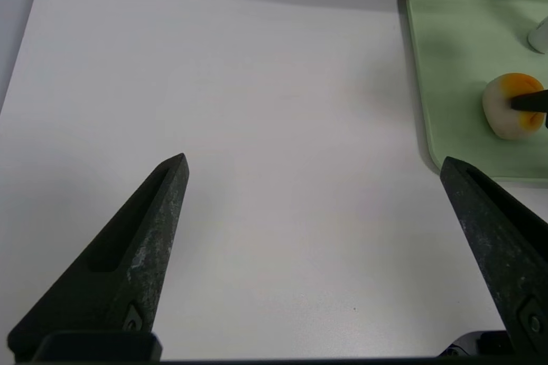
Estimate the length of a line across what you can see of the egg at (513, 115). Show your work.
Real span ≈ 7.0 cm
Endpoints: (511, 73), (515, 139)
Span in the image = sqrt((515 - 511)^2 + (139 - 73)^2) = 66 px
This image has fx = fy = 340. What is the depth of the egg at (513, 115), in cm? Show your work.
Distance = focal length * real span / span in the image = 340 * 7.0 / 66 = 36.1 cm
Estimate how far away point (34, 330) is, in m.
0.063
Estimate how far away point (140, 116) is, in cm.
33.6
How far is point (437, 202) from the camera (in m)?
0.346
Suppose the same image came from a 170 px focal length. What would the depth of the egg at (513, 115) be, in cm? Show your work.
Distance = focal length * real span / span in the image = 170 * 7.0 / 66 = 18.0 cm
